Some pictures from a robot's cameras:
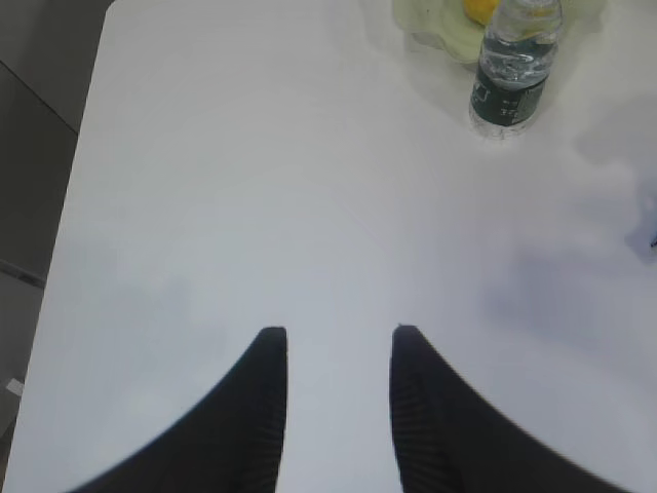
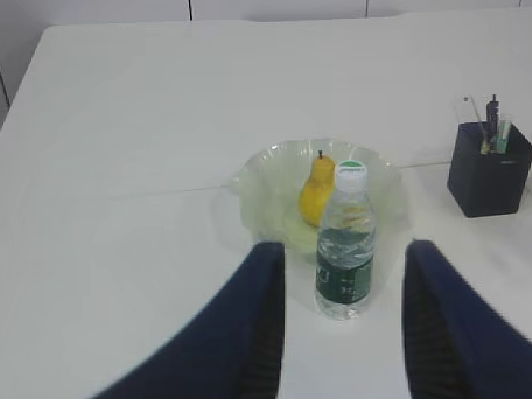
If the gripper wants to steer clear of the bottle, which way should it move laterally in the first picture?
left
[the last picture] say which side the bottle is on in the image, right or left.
right
